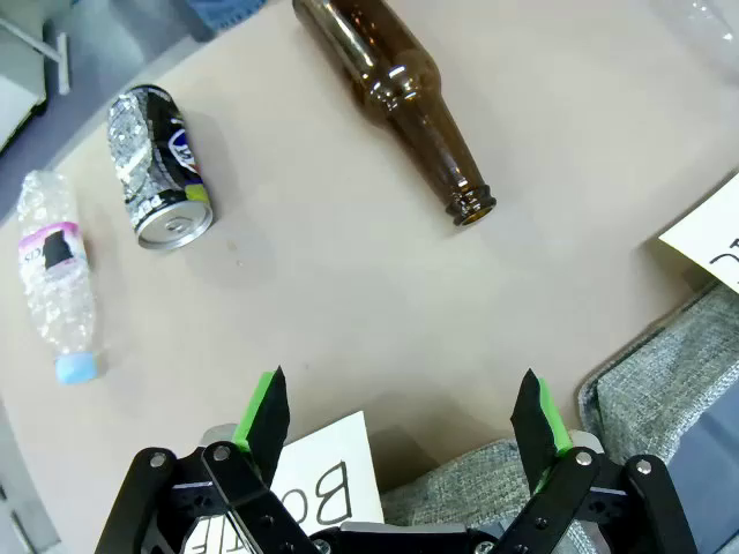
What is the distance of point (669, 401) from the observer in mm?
142

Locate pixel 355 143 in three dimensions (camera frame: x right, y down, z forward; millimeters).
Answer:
(-9, -89, 257)

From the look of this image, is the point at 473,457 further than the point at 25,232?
No

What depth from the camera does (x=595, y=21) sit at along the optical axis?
0.781ft

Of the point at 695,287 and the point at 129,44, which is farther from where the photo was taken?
the point at 129,44

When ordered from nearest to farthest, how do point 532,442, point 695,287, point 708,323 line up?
1. point 532,442
2. point 708,323
3. point 695,287

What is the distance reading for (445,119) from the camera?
215mm

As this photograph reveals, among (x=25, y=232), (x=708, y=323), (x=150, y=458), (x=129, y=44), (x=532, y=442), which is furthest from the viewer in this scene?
(x=129, y=44)

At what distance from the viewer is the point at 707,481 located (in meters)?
0.19

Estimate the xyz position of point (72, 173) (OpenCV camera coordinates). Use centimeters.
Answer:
(-26.5, -9.8, 29.8)

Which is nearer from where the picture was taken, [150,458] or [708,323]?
[150,458]

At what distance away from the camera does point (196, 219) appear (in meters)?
0.26

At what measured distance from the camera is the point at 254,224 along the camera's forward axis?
10.33 inches

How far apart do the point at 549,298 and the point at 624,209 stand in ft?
0.25

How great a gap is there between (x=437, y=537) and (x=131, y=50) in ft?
5.95

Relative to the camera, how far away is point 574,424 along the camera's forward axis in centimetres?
21.9

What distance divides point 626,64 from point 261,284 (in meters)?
0.30

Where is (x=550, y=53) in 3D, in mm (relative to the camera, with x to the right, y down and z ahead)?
(125, -159, 242)

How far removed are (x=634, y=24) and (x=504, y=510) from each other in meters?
0.34

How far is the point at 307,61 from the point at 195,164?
0.353ft

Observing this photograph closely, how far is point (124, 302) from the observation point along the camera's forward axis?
0.901ft

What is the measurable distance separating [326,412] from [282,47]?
258 millimetres

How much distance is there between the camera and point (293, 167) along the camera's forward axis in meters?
0.26
